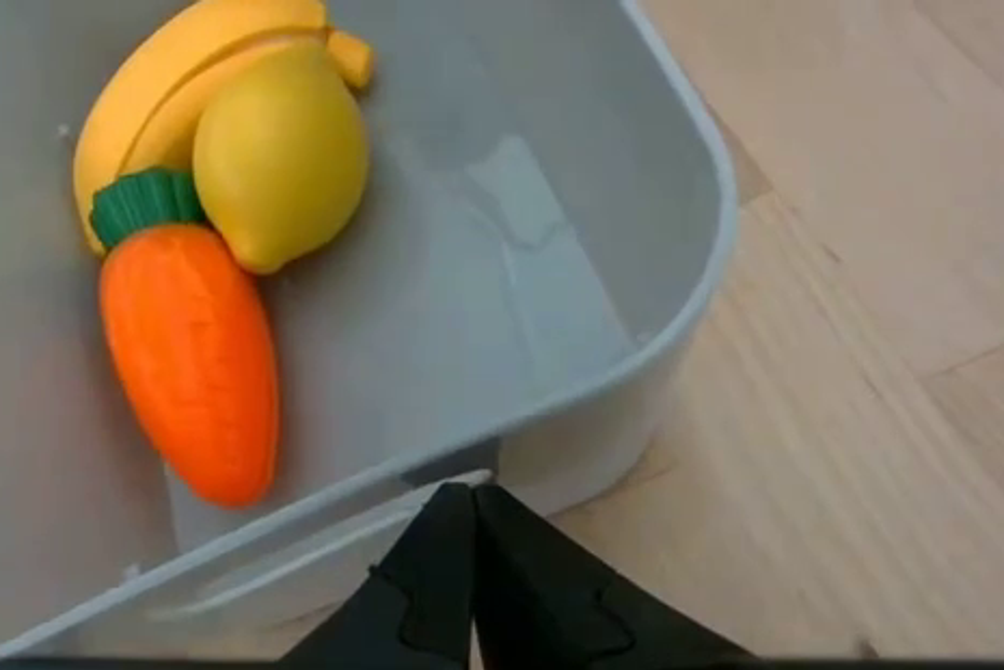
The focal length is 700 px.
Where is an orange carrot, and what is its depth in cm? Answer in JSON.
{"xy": [199, 372], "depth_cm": 15.0}
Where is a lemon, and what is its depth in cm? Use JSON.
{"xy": [279, 150], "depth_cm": 15.8}
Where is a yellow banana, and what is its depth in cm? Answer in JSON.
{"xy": [191, 78], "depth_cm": 17.6}
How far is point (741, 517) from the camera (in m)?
0.135
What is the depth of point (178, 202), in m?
0.172
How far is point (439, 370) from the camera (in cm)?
16.3
